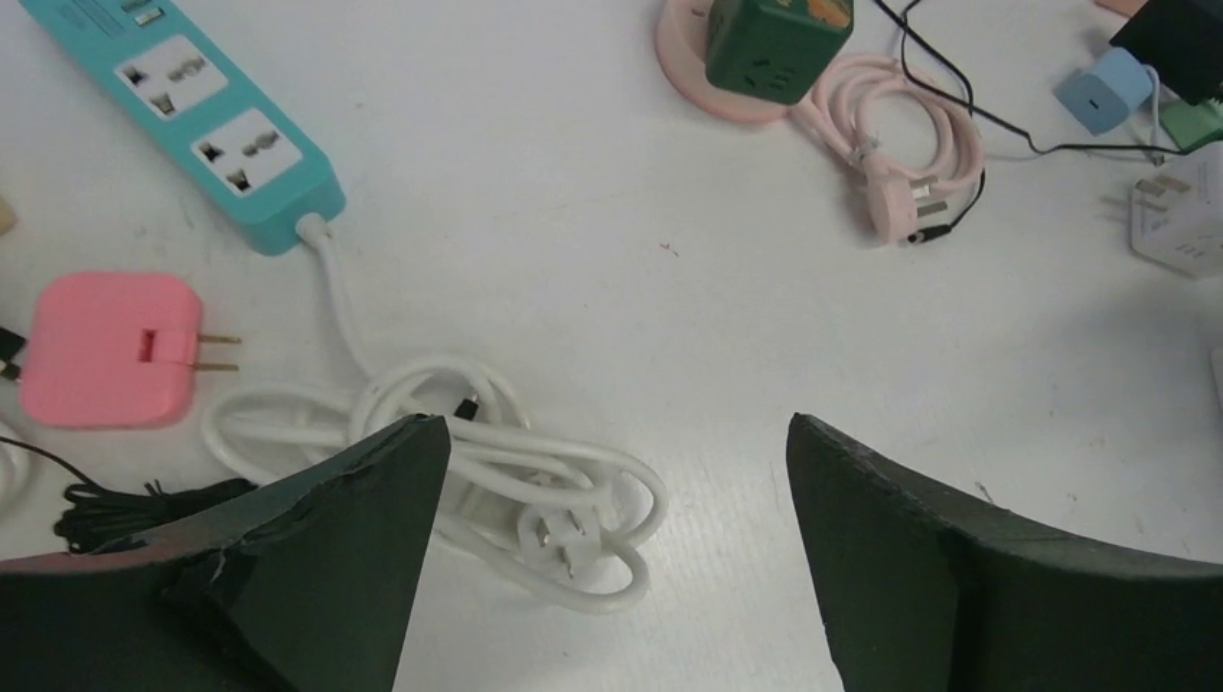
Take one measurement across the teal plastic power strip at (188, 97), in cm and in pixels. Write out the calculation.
True size ≈ 5.0 cm
Endpoints: (150, 135), (229, 59)
Size in the image = √((229 - 150)² + (135 - 59)²) = 110 px
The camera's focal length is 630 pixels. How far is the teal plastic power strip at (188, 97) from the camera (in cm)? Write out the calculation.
Distance from the camera = focal length · true size / size in the image = 630 · 5.0 / 110 = 28.6 cm
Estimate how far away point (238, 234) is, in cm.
28.9
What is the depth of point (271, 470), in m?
0.258
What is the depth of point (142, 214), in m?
0.285
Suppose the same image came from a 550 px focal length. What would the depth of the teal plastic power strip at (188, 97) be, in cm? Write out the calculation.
Distance from the camera = focal length · true size / size in the image = 550 · 5.0 / 110 = 25.0 cm
